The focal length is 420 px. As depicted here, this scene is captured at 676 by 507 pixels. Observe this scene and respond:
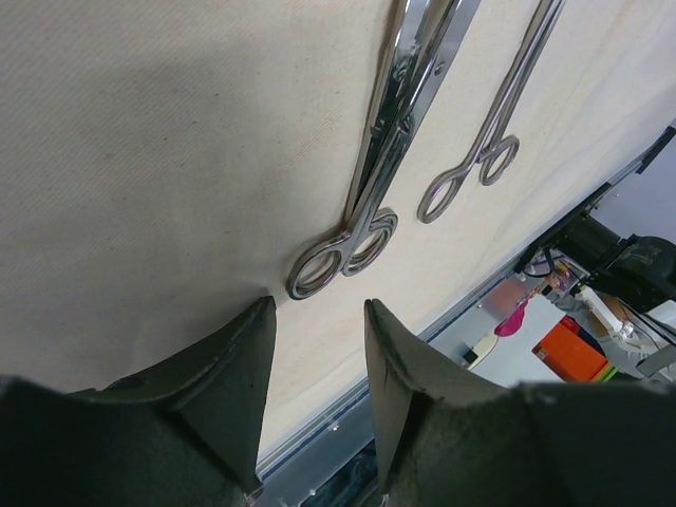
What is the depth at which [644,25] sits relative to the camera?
0.714 ft

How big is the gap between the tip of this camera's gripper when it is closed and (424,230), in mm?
82

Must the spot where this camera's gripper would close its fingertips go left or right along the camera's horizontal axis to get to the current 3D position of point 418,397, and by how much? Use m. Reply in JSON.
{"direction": "right", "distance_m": 0.018}

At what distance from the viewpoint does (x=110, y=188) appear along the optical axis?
0.077 m

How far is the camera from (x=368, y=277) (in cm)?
20.0

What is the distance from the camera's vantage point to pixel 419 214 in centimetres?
18.7

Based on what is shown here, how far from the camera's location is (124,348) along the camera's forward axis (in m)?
0.112

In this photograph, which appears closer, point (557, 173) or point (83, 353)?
point (83, 353)

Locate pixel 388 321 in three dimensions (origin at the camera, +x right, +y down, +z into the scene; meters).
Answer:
(0.015, 0.018, 0.117)

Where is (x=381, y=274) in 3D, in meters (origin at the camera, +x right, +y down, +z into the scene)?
(0.023, 0.008, 0.209)

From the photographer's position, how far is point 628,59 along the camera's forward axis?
240 mm

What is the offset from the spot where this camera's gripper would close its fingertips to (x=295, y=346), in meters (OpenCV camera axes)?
(-0.014, 0.025, 0.048)

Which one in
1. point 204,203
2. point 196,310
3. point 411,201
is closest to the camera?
point 204,203

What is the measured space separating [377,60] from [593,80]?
183 millimetres

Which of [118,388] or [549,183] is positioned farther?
[549,183]

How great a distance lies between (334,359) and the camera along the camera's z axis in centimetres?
25.7

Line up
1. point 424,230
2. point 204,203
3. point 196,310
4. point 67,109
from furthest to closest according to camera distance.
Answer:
point 424,230 → point 196,310 → point 204,203 → point 67,109

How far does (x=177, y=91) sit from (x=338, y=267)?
9.9 cm

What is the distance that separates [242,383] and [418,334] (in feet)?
1.066

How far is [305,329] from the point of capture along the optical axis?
191 mm

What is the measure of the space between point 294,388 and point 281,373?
38 millimetres

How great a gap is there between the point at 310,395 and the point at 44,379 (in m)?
0.195

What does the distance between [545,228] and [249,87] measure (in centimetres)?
48.3

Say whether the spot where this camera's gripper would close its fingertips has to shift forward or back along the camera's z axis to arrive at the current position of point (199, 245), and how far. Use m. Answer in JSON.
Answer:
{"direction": "back", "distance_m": 0.045}

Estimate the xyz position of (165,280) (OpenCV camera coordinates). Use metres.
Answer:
(-0.043, 0.006, 0.105)

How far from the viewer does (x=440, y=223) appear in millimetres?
217

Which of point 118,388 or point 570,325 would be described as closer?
point 118,388
